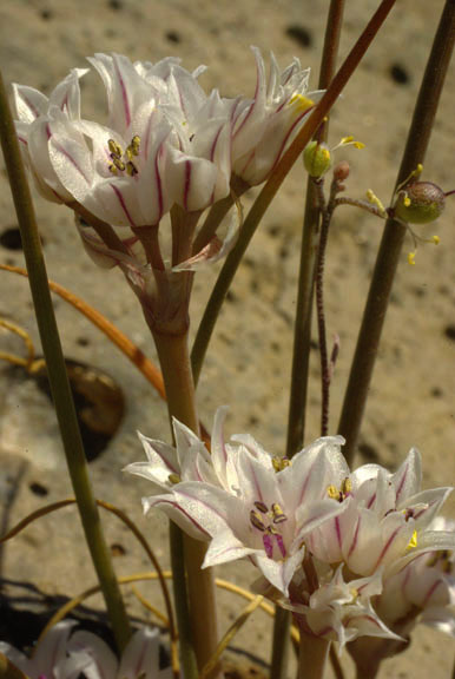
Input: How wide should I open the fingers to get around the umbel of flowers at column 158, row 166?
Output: around 3.2 cm
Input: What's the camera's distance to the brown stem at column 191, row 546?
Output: around 16.5 cm
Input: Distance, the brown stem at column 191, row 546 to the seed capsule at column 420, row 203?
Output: around 5.0 cm
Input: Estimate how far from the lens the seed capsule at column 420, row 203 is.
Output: around 15.4 cm
